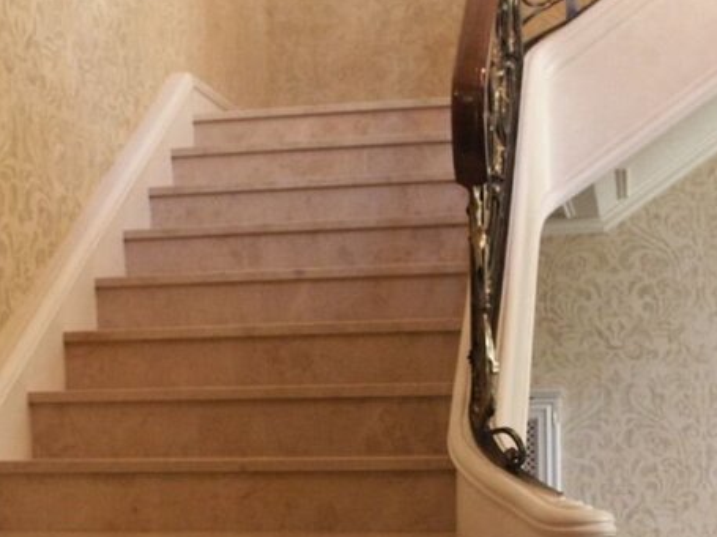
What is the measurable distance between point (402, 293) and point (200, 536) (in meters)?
1.09

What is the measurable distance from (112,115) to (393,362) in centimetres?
135

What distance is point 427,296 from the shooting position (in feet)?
13.0

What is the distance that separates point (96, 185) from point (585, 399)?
9.41ft

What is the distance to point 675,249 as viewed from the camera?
6379 millimetres

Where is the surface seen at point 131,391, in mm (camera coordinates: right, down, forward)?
(-575, 310, 3597)

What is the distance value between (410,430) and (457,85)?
926 millimetres

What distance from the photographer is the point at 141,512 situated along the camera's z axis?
10.7 ft

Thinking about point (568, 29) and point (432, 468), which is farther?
point (568, 29)

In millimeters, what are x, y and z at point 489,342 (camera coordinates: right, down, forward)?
(277, 159, 3078)

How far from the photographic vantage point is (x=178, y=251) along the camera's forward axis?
4366 mm

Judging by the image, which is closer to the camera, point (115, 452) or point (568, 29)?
point (115, 452)

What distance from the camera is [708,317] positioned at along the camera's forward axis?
250 inches

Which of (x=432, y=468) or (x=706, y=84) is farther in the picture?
(x=706, y=84)

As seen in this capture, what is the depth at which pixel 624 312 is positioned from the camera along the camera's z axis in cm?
639

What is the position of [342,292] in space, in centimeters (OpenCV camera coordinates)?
(-4, 7, 400)

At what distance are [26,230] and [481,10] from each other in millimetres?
1351

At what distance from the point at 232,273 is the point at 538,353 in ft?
8.60

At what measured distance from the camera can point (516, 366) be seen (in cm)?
336

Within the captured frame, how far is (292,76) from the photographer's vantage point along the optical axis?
6.45 meters

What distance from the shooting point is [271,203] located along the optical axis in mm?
4610
